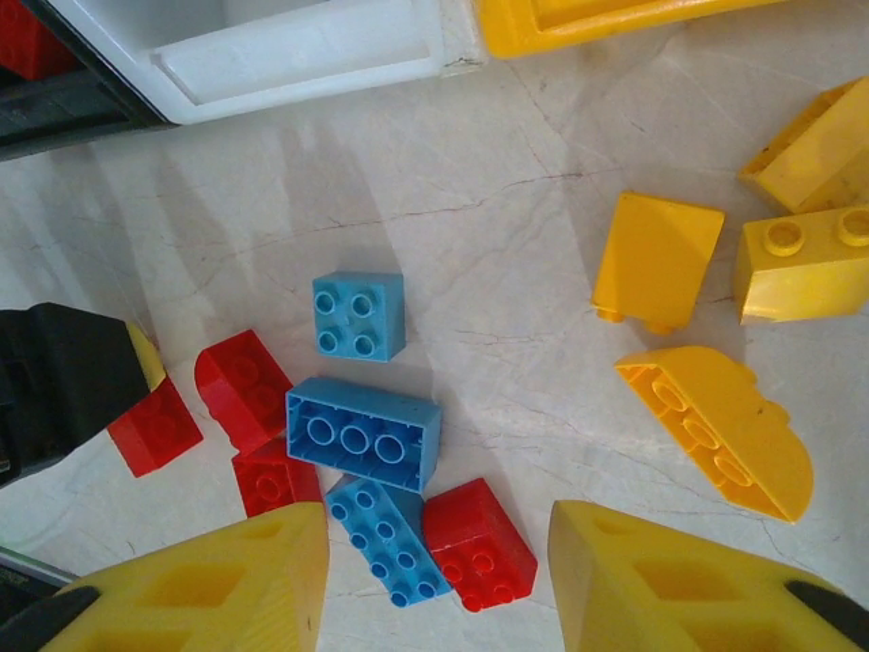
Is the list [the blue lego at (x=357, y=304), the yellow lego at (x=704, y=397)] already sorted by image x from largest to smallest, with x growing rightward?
no

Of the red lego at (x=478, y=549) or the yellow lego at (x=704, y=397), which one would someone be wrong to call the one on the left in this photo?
the yellow lego

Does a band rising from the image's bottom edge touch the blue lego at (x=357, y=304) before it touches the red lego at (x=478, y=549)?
no

